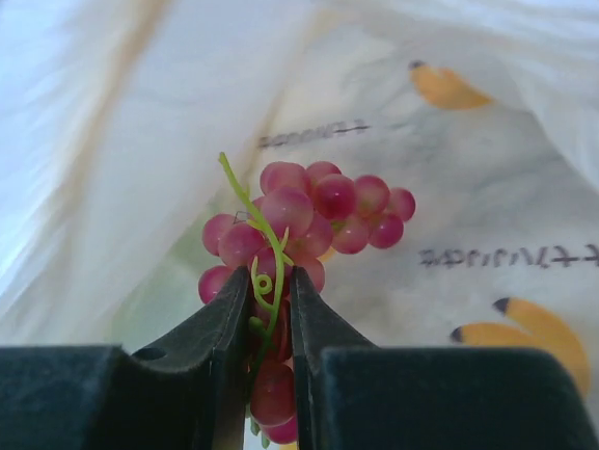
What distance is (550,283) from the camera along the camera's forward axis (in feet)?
0.624

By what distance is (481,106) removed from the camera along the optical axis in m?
0.213

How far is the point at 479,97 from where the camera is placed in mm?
214

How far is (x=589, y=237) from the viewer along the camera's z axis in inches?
7.24

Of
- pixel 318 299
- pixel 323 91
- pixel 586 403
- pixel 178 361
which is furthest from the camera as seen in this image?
pixel 323 91

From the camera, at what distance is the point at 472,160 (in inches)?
8.36

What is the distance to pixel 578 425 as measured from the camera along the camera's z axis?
0.031 meters

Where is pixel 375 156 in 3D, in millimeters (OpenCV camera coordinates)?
(45, -40, 242)

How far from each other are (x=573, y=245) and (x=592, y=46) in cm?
9.3

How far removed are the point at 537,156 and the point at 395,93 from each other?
0.085 metres

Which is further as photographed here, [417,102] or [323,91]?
[323,91]

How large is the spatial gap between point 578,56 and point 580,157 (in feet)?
0.160

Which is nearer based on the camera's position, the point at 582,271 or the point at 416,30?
the point at 582,271

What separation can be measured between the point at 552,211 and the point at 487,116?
2.25 inches

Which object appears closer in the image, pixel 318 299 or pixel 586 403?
pixel 318 299

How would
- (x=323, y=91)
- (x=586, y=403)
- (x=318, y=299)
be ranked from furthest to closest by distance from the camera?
(x=323, y=91), (x=586, y=403), (x=318, y=299)

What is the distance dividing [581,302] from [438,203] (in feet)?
0.258

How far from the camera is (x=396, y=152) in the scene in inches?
9.25

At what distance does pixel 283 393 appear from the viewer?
0.360 feet

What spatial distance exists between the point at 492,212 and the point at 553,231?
0.028 metres

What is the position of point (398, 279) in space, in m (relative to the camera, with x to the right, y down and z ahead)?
(0.055, 0.030, 0.229)

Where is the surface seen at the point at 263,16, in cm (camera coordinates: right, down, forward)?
(-2.7, -15.4, 29.8)

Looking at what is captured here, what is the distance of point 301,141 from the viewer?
0.271 metres
